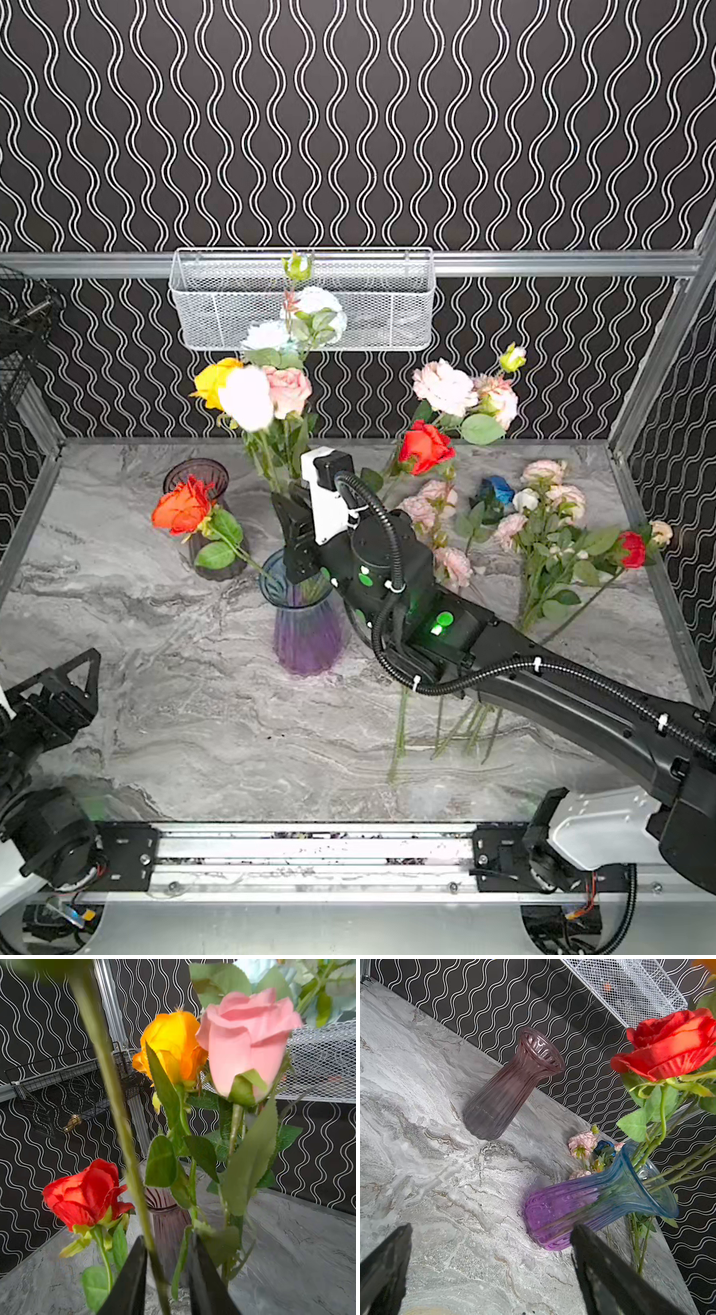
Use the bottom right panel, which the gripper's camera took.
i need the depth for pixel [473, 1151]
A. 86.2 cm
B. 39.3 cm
B
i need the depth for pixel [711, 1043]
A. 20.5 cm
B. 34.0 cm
A
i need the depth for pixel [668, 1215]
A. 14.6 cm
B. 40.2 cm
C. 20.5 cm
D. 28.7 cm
D
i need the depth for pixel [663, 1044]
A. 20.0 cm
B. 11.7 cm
A
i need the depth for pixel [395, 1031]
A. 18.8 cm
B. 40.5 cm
B
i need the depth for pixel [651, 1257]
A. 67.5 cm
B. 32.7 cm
A
